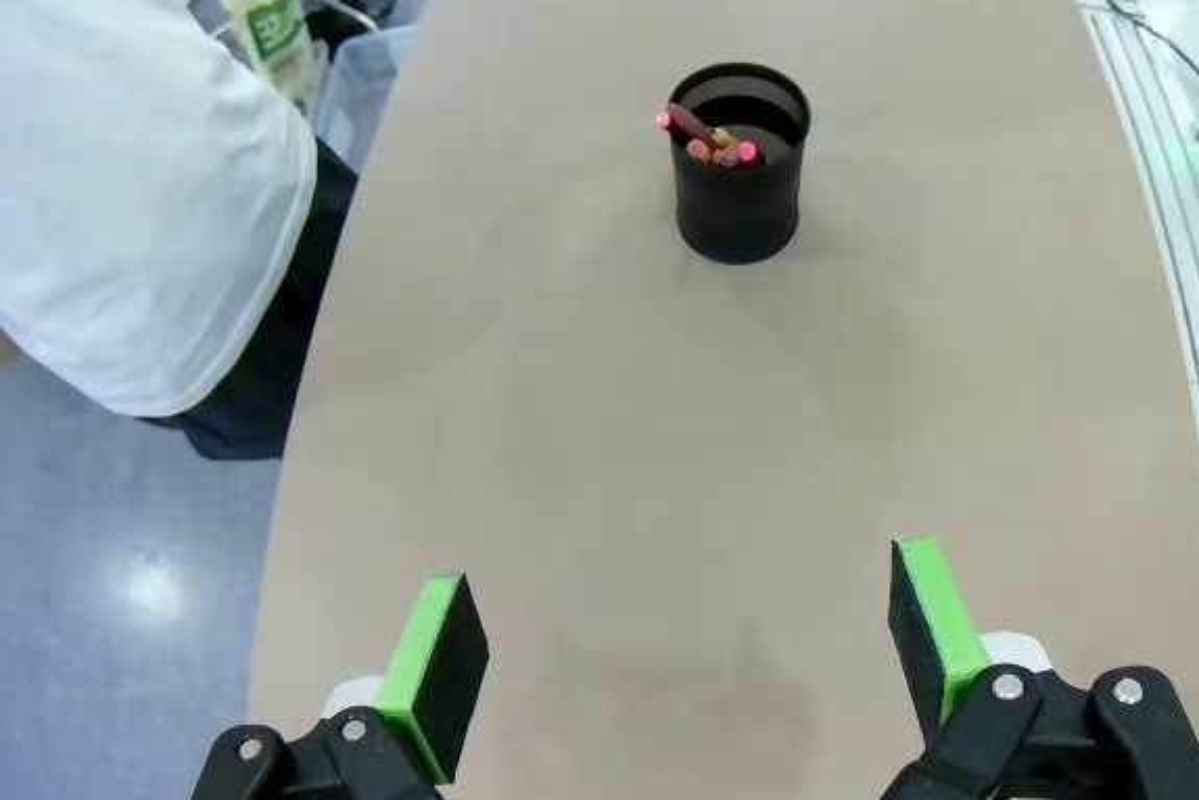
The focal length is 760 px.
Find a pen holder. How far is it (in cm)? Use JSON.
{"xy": [736, 212], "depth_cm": 43.4}
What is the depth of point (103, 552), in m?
1.41
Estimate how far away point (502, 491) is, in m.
0.44
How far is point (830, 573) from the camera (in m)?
0.41
